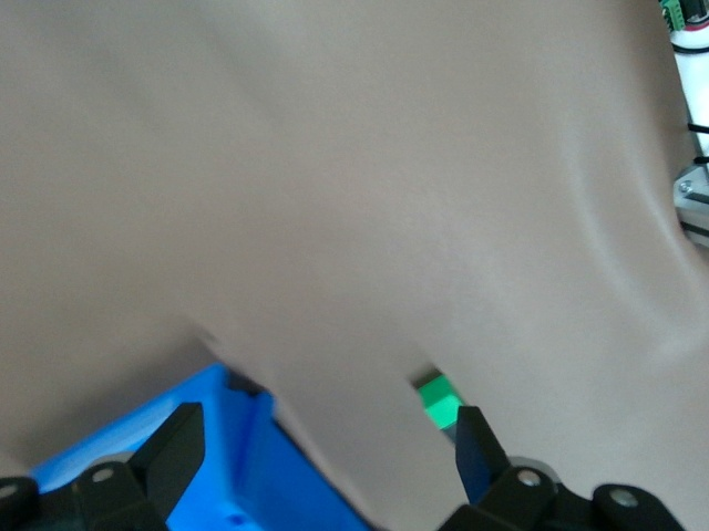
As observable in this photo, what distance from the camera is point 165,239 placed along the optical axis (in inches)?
15.67

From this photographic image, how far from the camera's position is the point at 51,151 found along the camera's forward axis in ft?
1.205

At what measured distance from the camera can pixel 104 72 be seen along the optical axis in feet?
1.137

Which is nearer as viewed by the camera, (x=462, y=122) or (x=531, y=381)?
(x=462, y=122)

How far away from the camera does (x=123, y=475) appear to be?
10.6 cm

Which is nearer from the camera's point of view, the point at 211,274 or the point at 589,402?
the point at 211,274

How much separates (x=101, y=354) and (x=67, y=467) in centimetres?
10.6

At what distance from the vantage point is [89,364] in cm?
44.3

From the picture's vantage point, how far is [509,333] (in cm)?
44.8

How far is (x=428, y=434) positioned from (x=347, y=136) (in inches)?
13.30

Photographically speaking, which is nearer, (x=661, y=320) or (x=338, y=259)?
(x=338, y=259)

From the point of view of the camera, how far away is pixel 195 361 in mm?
445

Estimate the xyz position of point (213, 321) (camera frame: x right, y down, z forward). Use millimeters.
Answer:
(-145, 51, 429)

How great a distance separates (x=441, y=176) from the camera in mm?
384

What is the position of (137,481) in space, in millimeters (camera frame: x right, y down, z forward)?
(-55, 53, 107)

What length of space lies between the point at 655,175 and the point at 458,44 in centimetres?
21.8

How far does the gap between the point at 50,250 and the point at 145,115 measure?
0.161 metres

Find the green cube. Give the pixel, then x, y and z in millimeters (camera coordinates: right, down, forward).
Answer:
(440,402), at (85, 136, 442)
